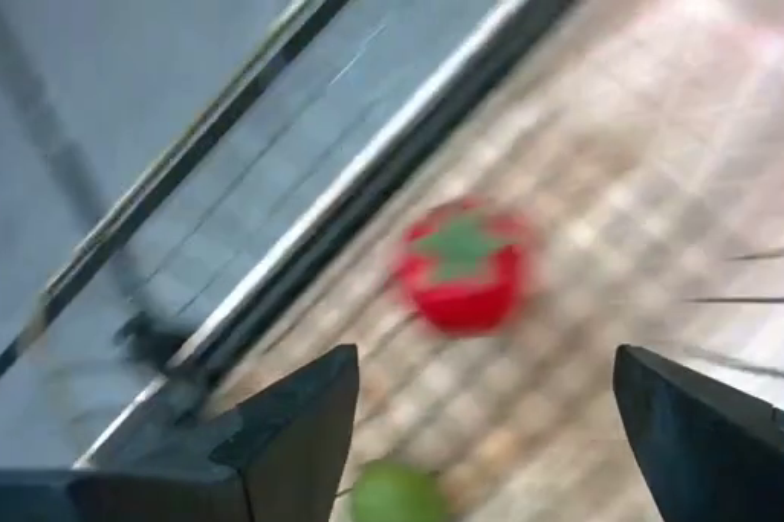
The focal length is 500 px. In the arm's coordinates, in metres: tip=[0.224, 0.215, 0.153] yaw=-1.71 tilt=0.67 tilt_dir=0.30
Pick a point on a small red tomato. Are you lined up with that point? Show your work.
Small red tomato: pixel (460, 275)
Spot straight below the gripper: (562, 389)
Error right in the picture ≈ -0.035 m
Error up in the picture ≈ 0.048 m
Picture right, in the arm's axes = (cos(yaw), sin(yaw)) = (cos(-1.71), sin(-1.71)) = (-0.139, -0.990)
Picture up, in the arm's axes = (-sin(yaw), cos(yaw)) = (0.990, -0.139)
Move = error right × picture right + error up × picture up = -0.035 × (-0.139, -0.990) + 0.048 × (0.990, -0.139) = (0.052, 0.028) m
New position = tip + move = (0.224, 0.215) + (0.052, 0.028) = (0.276, 0.243) m
Length of the move = √(0.052² + 0.028²) = 0.059 m
Lined up (within 0.02 m)? 0.059 ≥ 0.02, so no
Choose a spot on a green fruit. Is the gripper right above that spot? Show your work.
Green fruit: pixel (399, 510)
Spot straight below the gripper: (562, 389)
Error right in the picture ≈ -0.075 m
Error up in the picture ≈ -0.056 m
Picture right, in the arm's axes = (cos(yaw), sin(yaw)) = (cos(-1.71), sin(-1.71)) = (-0.139, -0.990)
Picture up, in the arm's axes = (-sin(yaw), cos(yaw)) = (0.990, -0.139)
Move = error right × picture right + error up × picture up = -0.075 × (-0.139, -0.990) + (-0.056) × (0.990, -0.139) = (-0.045, 0.082) m
New position = tip + move = (0.224, 0.215) + (-0.045, 0.082) = (0.179, 0.297) m
Length of the move = √((-0.045)² + 0.082²) = 0.094 m
Lined up (within 0.02 m)? 0.094 ≥ 0.02, so no
